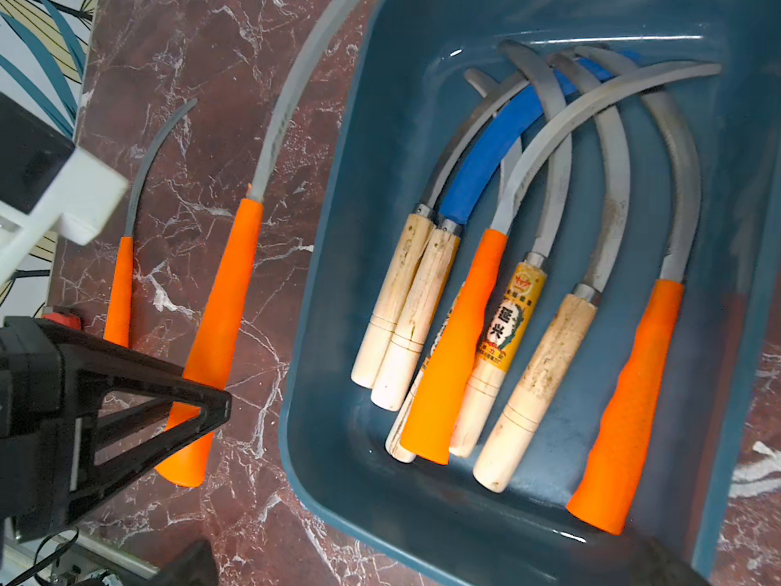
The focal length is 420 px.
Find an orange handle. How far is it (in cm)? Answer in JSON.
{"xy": [602, 499], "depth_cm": 24.6}
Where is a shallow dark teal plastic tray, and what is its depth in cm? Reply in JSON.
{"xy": [731, 11], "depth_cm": 24.6}
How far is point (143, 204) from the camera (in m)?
0.485
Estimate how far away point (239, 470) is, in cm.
38.6
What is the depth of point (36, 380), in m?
0.148
